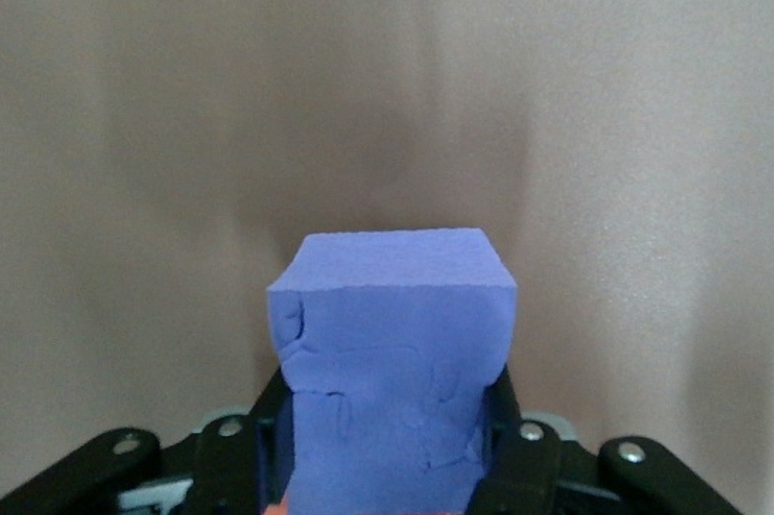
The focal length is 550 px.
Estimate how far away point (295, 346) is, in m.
0.130
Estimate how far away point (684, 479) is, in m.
0.100
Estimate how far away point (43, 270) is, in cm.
21.1
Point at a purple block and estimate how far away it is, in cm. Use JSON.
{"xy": [391, 322], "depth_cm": 13.0}
